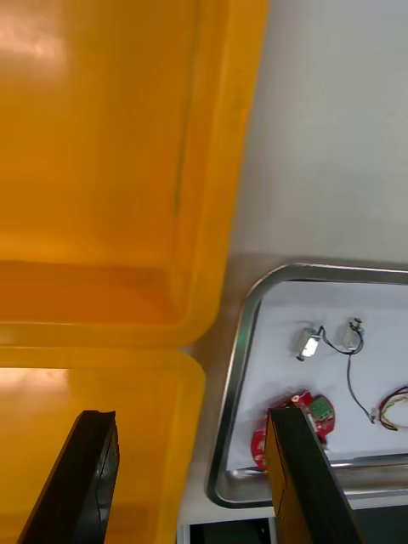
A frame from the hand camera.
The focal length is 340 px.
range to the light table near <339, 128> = 22.2 centimeters.
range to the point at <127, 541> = 34.8 centimeters.
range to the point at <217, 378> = 28.9 centimeters.
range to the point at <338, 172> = 23.4 centimeters.
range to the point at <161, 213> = 22.5 centimeters.
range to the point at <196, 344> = 27.2 centimeters.
